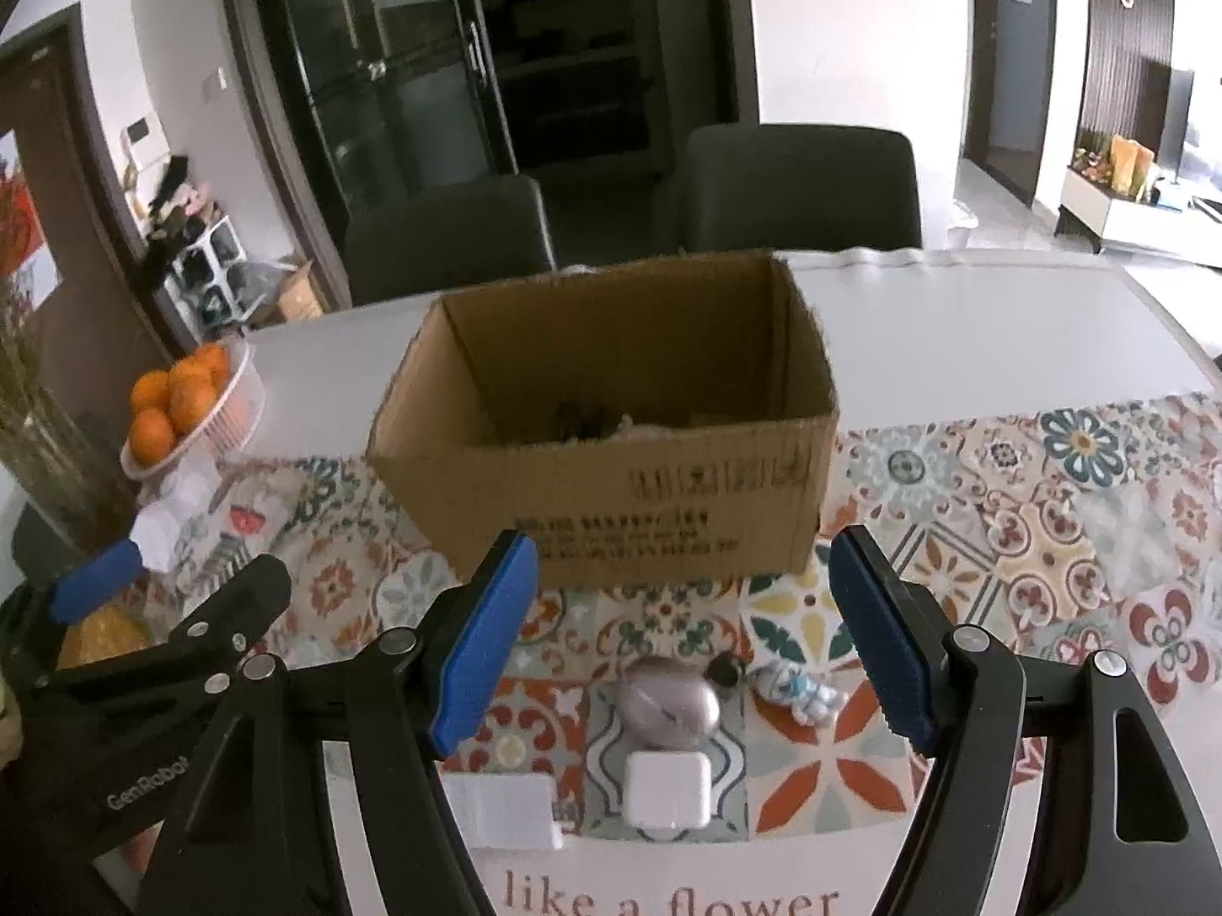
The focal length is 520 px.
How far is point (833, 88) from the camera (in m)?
1.155
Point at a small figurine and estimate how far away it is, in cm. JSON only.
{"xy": [783, 682], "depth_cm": 24.7}
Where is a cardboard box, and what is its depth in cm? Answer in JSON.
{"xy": [708, 347], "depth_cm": 36.5}
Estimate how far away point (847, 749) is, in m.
0.233
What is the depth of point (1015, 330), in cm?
47.2
